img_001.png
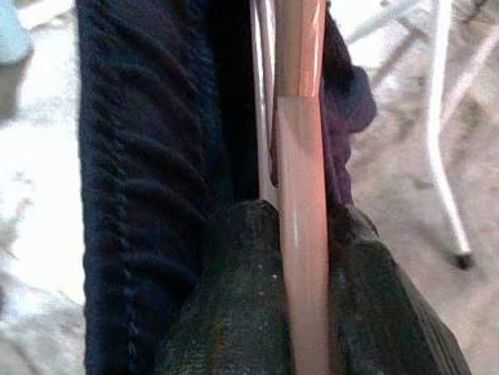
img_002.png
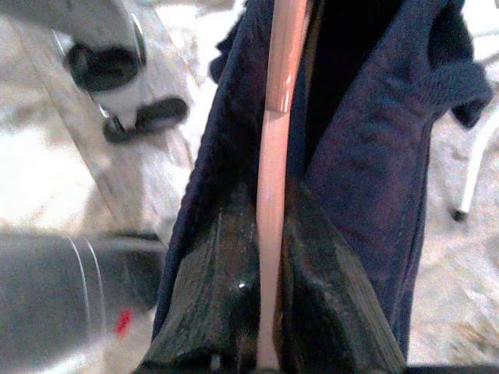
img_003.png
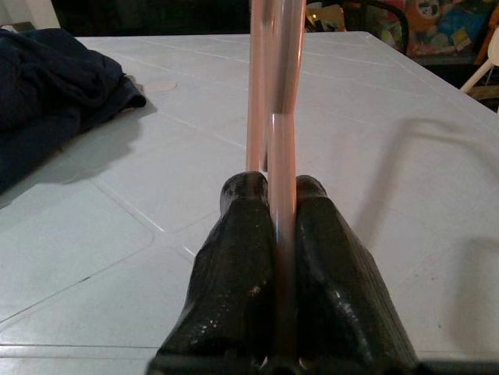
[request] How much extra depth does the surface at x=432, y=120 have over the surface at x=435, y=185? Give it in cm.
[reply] 10.4 centimeters.
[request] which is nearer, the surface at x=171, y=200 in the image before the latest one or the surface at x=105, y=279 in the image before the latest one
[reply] The surface at x=105, y=279 in the image before the latest one.
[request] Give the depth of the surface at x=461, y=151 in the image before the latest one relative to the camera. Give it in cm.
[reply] 83.4 centimeters.
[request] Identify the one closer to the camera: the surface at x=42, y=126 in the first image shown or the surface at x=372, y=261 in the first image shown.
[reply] The surface at x=372, y=261 in the first image shown.
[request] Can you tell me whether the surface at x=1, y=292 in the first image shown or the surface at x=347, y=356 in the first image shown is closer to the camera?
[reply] The surface at x=347, y=356 in the first image shown.
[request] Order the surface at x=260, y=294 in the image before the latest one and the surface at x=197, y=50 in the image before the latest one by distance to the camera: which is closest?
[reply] The surface at x=260, y=294 in the image before the latest one.
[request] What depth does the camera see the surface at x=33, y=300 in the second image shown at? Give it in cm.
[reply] 19.0 centimeters.
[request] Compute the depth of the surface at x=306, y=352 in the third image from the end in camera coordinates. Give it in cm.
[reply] 6.5 centimeters.
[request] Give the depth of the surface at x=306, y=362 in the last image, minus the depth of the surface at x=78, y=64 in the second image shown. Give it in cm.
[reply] -31.2 centimeters.
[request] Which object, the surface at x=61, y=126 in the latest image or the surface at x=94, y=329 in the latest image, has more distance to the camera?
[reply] The surface at x=61, y=126 in the latest image.
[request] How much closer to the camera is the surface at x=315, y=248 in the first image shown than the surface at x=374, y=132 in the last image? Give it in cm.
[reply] 25.6 centimeters.
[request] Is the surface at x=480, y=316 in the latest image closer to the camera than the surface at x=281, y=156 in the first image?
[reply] No.
